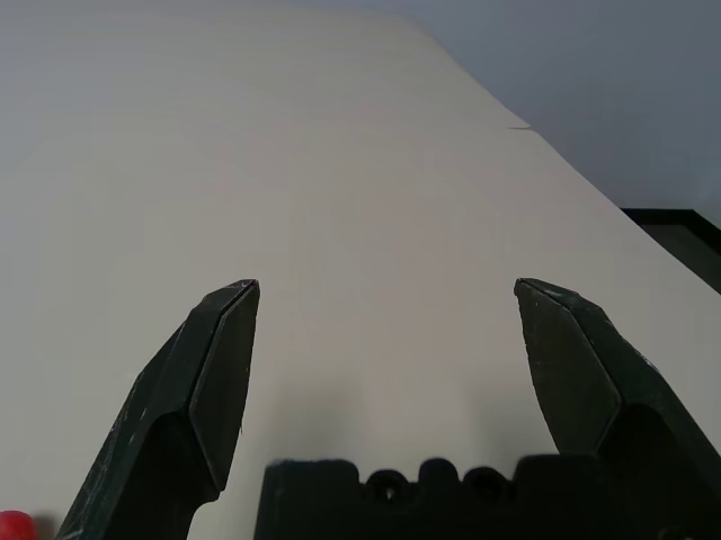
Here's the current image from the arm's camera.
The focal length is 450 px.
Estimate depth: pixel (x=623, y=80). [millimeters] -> about 1092mm
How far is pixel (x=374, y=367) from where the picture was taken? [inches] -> about 7.5in
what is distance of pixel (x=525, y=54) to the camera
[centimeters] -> about 100.8cm
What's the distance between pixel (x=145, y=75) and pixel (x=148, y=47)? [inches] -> about 4.4in
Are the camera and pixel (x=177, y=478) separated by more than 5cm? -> yes
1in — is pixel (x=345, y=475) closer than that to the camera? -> no
